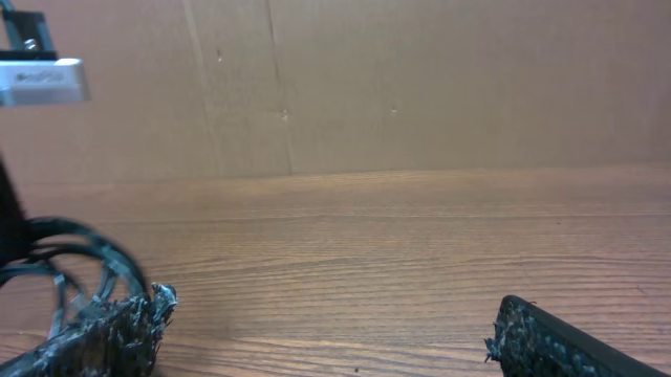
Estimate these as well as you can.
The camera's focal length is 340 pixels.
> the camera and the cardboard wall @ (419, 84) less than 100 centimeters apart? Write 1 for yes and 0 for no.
1
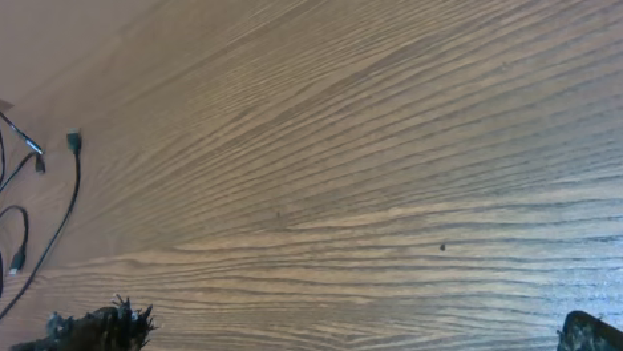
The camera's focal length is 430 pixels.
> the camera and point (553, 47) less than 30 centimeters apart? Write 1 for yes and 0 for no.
1
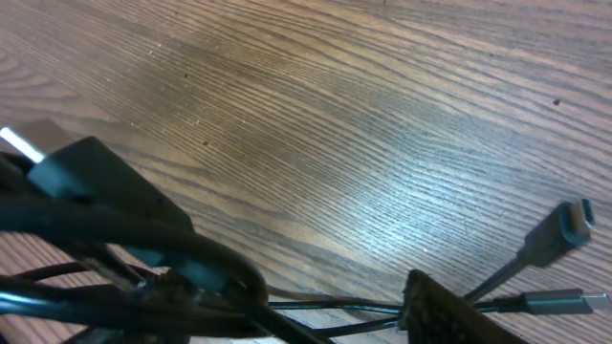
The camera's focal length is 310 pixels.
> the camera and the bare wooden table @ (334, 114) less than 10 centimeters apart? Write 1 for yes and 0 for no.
0
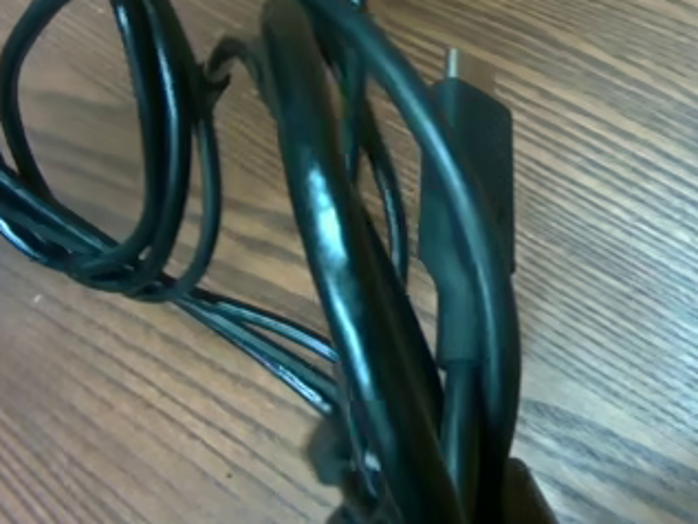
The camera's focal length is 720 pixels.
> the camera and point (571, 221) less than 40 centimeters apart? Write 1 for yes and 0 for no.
1
